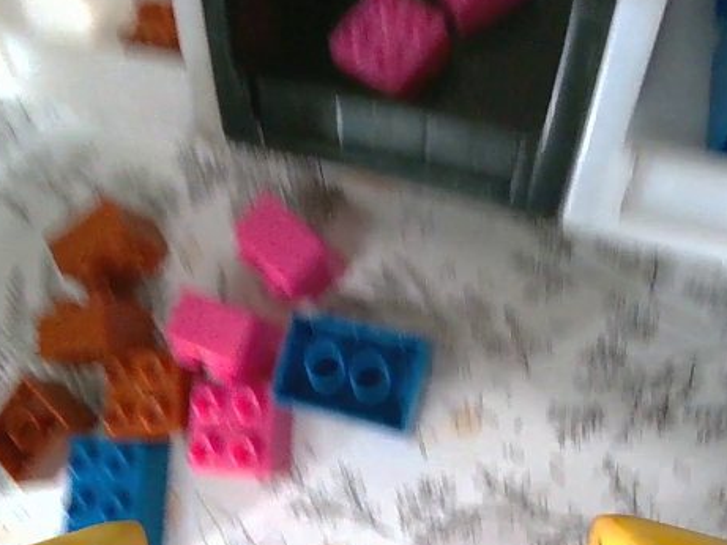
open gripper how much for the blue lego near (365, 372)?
Approx. 3.0 cm
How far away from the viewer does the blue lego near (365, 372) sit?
Approx. 20.4 cm
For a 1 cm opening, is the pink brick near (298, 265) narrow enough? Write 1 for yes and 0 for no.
0
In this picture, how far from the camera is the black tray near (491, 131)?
Approx. 18.1 cm
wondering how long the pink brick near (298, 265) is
Approx. 3.9 cm
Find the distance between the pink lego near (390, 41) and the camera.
Approx. 21.9 cm
